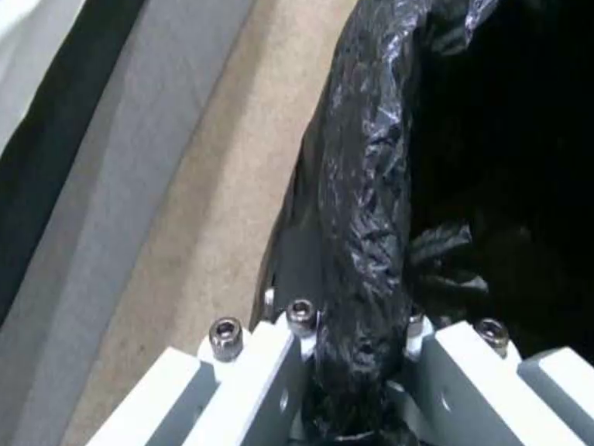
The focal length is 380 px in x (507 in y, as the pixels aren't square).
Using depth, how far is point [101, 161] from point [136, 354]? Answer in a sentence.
My estimate is 19.2 cm.
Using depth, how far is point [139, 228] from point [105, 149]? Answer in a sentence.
My estimate is 11.4 cm.
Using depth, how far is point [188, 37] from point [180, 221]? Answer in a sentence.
My estimate is 19.8 cm.
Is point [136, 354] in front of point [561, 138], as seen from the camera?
No.
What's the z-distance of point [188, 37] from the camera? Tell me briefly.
Roughly 53.8 cm.
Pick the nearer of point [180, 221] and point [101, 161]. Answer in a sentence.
Point [101, 161] is nearer the lens.
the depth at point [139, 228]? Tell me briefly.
53.6 cm, roughly.
